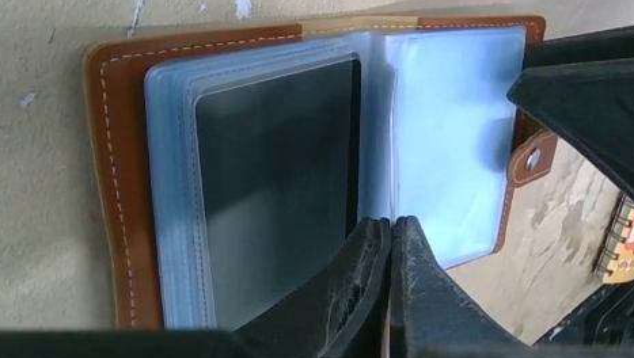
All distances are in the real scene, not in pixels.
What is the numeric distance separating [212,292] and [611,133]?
5.17 inches

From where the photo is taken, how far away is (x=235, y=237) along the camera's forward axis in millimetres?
163

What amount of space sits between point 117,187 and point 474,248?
0.147 meters

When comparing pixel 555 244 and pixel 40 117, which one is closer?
pixel 40 117

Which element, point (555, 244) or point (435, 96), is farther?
point (555, 244)

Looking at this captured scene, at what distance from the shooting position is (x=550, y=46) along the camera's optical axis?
0.194 meters

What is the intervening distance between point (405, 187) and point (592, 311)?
0.288 meters

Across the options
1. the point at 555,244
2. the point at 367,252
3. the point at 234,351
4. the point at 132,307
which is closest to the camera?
the point at 234,351

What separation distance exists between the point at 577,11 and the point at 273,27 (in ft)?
0.561

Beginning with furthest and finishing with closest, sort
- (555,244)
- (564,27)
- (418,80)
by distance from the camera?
(555,244) → (564,27) → (418,80)

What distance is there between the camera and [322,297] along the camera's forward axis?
0.093m

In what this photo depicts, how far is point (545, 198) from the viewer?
30.3cm

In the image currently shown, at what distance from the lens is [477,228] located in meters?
0.231

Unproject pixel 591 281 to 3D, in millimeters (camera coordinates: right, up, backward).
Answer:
(197, -75, -401)

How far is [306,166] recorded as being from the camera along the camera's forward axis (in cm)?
17.0

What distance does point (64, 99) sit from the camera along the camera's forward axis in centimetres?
13.7

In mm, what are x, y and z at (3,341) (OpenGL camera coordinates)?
(-17, -9, -37)

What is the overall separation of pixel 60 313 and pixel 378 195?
0.093m

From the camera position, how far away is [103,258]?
157mm

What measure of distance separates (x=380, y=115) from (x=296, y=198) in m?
0.037

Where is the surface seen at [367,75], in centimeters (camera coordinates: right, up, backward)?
(1.5, 3.1, -17.4)

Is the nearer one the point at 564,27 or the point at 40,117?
the point at 40,117

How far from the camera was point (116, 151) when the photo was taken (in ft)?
0.454
